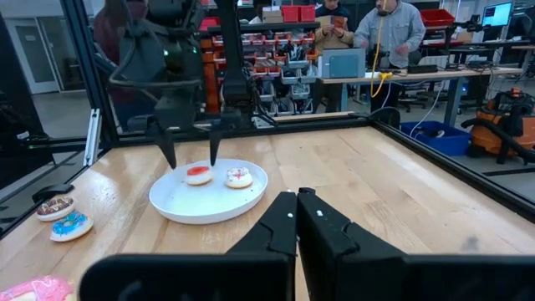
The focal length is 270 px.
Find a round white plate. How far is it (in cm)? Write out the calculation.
Position in the image: (211, 203)
Edge pixels: (150, 199), (267, 184)
Size in pixels = √((267 − 150)² + (199 − 184)²) = 118 px
True size ≈ 18.6 cm
Distance from the camera = focal length × true size ÷ size in pixels = 270 × 18.6 ÷ 118 = 42.6 cm
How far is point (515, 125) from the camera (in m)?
2.23
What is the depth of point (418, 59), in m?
2.51
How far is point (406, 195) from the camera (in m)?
0.43
